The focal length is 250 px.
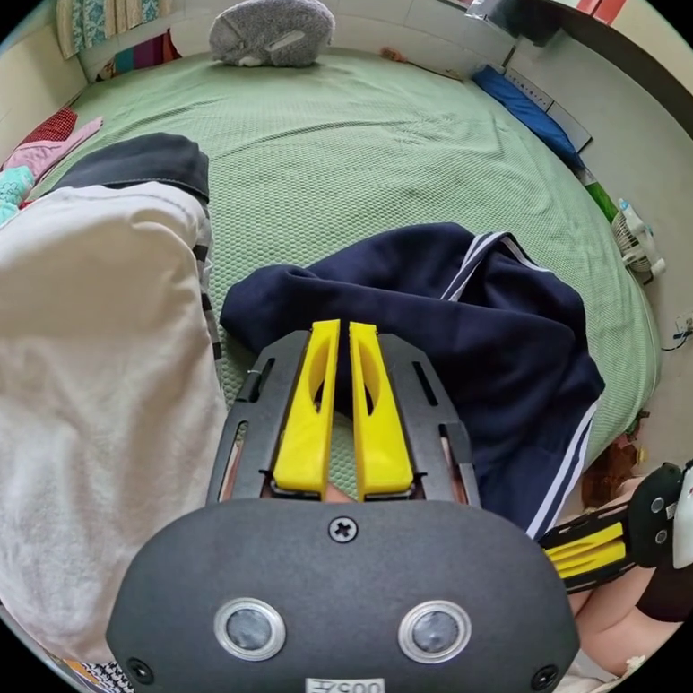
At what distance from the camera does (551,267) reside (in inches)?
16.07

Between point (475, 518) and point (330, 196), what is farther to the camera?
point (330, 196)

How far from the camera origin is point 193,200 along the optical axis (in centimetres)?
13.4

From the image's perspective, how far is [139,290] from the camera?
0.365 ft

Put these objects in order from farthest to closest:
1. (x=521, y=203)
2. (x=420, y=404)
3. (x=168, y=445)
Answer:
(x=521, y=203) > (x=168, y=445) > (x=420, y=404)

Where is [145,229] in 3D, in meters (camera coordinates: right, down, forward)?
(-0.107, -0.062, 0.100)

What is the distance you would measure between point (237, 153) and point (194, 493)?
0.488 m

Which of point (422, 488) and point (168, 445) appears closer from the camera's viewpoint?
point (422, 488)

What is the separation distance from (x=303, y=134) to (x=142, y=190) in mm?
429

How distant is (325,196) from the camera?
344mm

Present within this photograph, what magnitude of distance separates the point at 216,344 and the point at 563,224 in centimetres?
80.7

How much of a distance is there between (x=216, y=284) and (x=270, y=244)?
8.7 centimetres

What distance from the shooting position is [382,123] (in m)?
0.449

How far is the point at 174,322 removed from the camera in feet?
0.427

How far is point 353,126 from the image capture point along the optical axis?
420mm

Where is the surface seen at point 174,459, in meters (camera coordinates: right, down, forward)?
(-0.116, 0.077, 0.138)

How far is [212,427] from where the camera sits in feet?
0.513

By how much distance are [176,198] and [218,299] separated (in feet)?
0.550

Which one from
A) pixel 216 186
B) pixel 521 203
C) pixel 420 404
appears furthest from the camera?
pixel 521 203

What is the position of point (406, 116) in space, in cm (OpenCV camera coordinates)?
(15.9, -60.7, 48.7)

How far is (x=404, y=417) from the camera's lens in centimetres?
8.1

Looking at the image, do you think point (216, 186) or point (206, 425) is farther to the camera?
point (216, 186)

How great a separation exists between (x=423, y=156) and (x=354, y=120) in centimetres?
18.3
